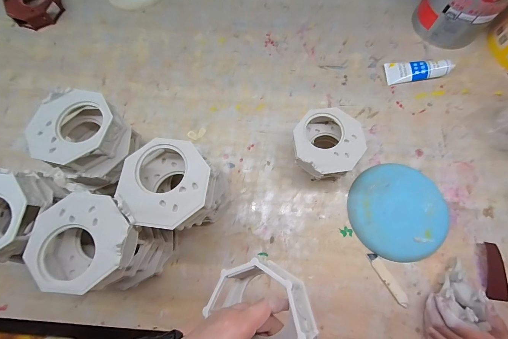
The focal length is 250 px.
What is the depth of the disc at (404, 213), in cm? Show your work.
Opposite edges: (347, 213), (449, 213)
Actual span ≈ 19.4 cm
Span in the image = 449 − 347 = 102 px
Distance from the camera = focal length × actual span / span in the image = 250 × 19.4 / 102 = 47.5 cm
